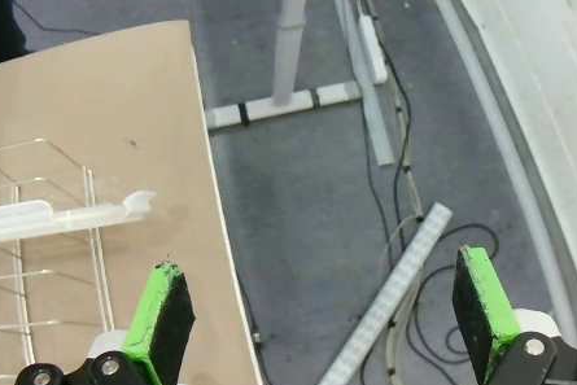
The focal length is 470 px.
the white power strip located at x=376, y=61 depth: 1503 mm
